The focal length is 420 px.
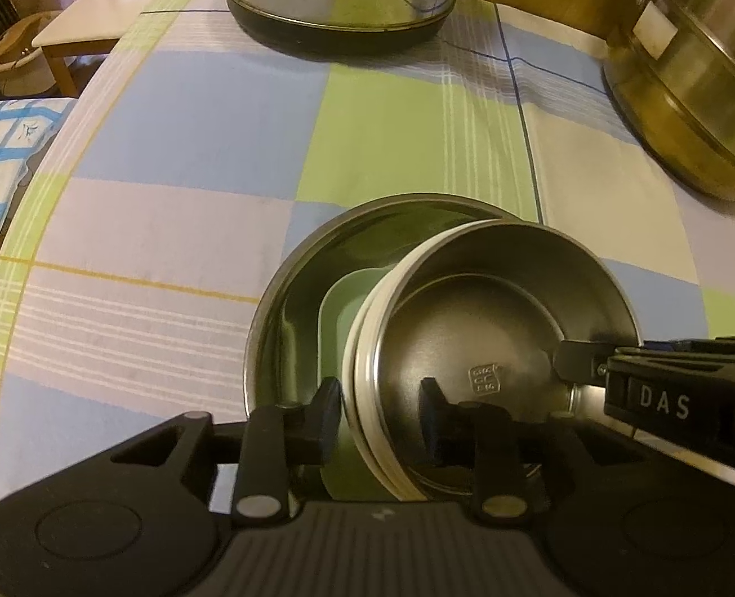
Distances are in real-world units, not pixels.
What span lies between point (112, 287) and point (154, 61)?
0.712 ft

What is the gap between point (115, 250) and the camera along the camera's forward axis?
23.1 cm

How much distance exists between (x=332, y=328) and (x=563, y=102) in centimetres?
31.3

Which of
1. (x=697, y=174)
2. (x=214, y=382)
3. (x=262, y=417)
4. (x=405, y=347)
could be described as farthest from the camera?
(x=697, y=174)

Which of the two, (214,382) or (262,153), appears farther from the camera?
(262,153)

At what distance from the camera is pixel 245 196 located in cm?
25.7

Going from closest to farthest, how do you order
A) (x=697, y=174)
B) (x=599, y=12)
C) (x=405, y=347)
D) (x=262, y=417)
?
(x=262, y=417) < (x=405, y=347) < (x=697, y=174) < (x=599, y=12)

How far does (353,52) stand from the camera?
0.309 m

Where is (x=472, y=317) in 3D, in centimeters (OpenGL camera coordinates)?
(4.6, -0.8, -18.0)

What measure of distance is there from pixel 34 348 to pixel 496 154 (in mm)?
356

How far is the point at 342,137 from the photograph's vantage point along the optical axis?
11.27 inches

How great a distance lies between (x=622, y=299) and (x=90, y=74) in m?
1.617

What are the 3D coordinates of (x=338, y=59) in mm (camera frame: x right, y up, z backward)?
(-27, 203, -317)

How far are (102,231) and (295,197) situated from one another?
0.436ft

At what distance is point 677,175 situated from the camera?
1.071ft

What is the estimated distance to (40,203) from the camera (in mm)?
233

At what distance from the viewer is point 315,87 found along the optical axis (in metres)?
0.301

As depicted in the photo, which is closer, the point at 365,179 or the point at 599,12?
the point at 365,179

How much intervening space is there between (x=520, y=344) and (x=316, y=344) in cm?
10.3

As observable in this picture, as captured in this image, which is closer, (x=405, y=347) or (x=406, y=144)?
(x=405, y=347)

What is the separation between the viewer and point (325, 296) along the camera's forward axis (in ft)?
0.737

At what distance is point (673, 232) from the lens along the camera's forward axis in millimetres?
302

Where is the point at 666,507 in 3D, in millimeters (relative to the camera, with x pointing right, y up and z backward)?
(50, -36, -51)
